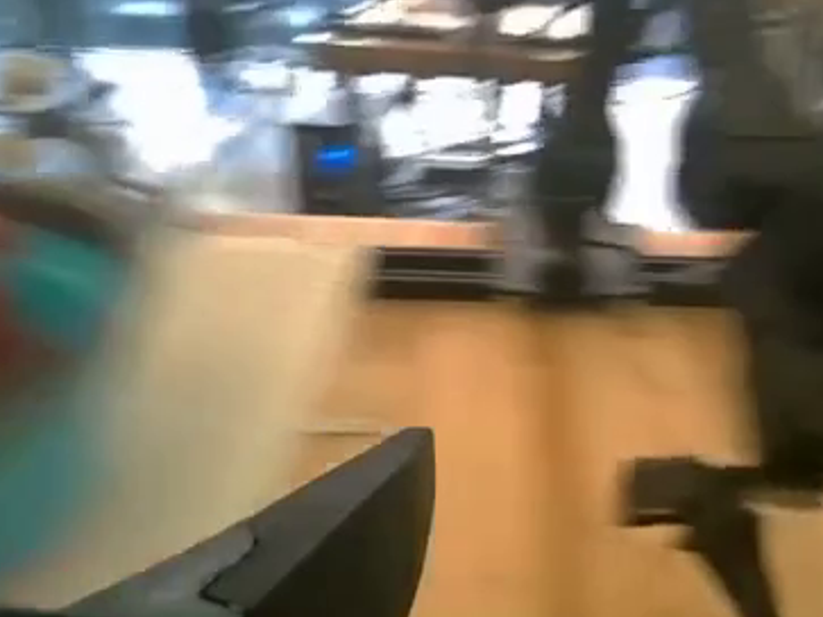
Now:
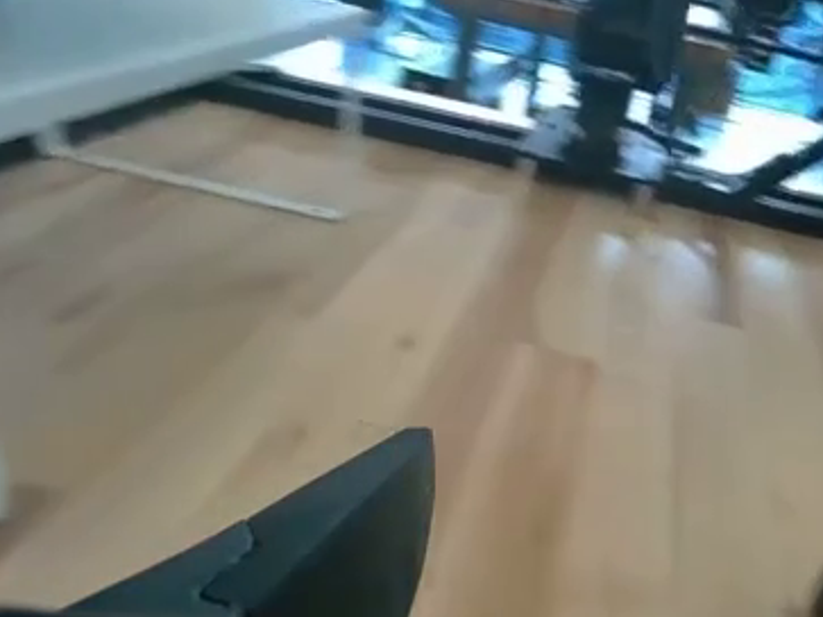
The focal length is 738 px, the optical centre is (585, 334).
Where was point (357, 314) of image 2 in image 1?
[436, 555]
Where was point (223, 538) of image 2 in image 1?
on the gripper
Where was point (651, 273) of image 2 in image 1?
[666, 408]
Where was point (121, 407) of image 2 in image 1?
out of view
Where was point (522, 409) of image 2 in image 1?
out of view
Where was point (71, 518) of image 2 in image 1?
out of view
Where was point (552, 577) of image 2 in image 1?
out of view
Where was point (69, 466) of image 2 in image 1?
out of view
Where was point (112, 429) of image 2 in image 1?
out of view
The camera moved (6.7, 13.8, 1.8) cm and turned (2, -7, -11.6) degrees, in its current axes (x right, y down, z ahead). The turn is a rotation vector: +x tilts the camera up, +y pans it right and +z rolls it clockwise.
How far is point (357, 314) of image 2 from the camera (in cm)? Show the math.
Match in image 1: (436, 555)
Lens distortion: small
Without the rotation = (436, 555) rotated by (-2, 7, 11.6) degrees = (483, 553)
Parallax in y = 553 - 314 = 239 px
Pixels from centre = 553 - 334 = 219 px
Depth = (focal length * move down - pixels from centre * move ahead) / parallax = (738 * 13.8 - 219 * 1.8) / 239 = (10184.4 - 394.2) / 239 = 9790.2 / 239 = 41.0 cm
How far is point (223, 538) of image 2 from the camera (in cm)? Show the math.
Match in image 1: it moves with the camera, so can't triangulate
Estimated depth ≈ 6.9 cm
